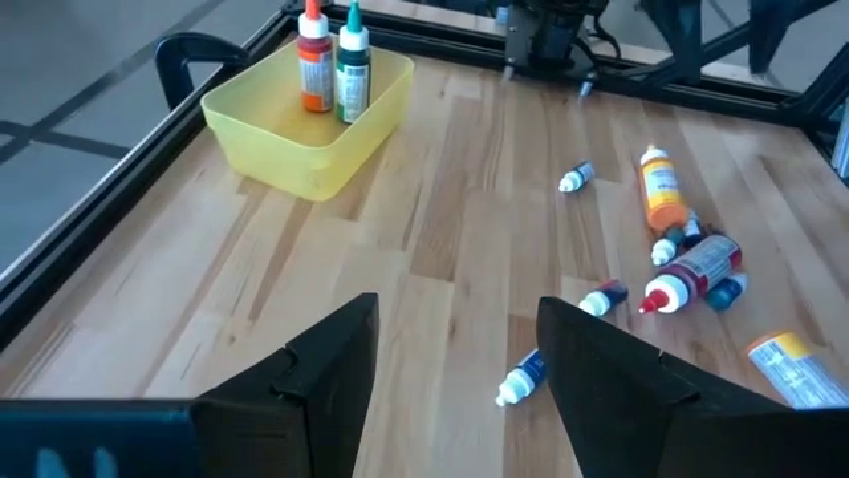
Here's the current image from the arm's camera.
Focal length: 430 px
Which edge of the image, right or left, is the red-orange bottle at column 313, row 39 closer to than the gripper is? left
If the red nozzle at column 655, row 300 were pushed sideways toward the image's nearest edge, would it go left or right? right
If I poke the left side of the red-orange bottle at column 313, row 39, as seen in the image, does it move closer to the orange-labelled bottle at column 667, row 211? yes
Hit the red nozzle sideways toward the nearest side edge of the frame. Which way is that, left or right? right
